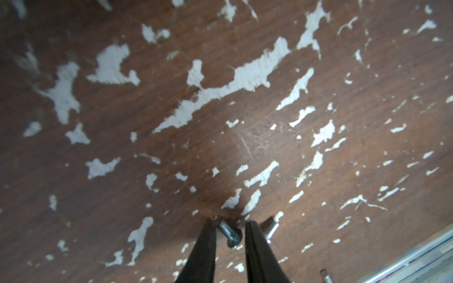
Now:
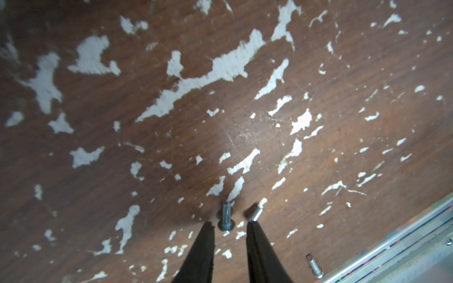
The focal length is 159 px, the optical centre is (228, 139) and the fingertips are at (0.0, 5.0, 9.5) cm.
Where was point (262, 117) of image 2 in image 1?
[282, 128]
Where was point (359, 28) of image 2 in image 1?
[391, 35]
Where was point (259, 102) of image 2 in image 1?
[281, 113]
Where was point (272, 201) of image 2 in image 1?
[288, 215]
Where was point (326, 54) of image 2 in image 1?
[354, 62]
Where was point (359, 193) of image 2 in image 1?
[380, 207]
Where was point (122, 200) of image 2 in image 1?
[136, 212]
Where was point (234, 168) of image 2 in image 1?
[251, 181]
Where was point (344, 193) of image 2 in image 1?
[363, 207]
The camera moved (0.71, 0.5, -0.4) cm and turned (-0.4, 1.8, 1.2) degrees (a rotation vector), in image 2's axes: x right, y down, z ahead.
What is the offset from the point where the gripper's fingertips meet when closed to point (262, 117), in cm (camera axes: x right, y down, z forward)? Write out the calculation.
Same point in image 1: (282, 128)
Lens distortion: small
With the camera's turn undone = (282, 128) rotated by (0.4, -1.8, -1.2) degrees = (276, 126)
Disparity in x = 276 − 262 = 14 px
Pixels from centre = 276 − 228 = 48 px
Depth = (focal length × move right − pixels from centre × move ahead) ÷ disparity = (159 × 0.71 − 48 × (-0.4)) ÷ 14 = (112.89 − (-19.2)) ÷ 14 = 132.09 ÷ 14 = 9.4 cm
Right of the camera = (x − centre x) × depth ÷ focal length = (262 − 228) × 9.4 ÷ 159 = 2.0 cm
Down from the camera = (y − centre y) × depth ÷ focal length = (117 − 139) × 9.4 ÷ 159 = -1.3 cm
Offset = (right, down, depth) − fingertips = (2.0, -1.3, 9.4) − (0.0, 5.0, 9.5) = (2.0, -6.3, -0.1) cm
Between the fingers? no
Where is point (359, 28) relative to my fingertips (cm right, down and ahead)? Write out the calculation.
Same point in image 1: (391, 35)
Lens distortion: small
With the camera's turn undone = (391, 35) rotated by (0.4, -1.8, -1.2) degrees = (380, 33)
Disparity in x = 380 − 359 = 21 px
Pixels from centre = 380 − 228 = 152 px
Depth = (focal length × move right − pixels from centre × move ahead) ÷ disparity = (159 × 0.71 − 152 × (-0.4)) ÷ 21 = (112.89 − (-60.8)) ÷ 21 = 173.69 ÷ 21 = 8.3 cm
Right of the camera ≈ 6.9 cm
Down from the camera ≈ -5.5 cm
Offset = (right, down, depth) − fingertips = (6.9, -5.5, 8.3) − (0.0, 5.0, 9.5) = (6.9, -10.5, -1.2) cm
Between the fingers? no
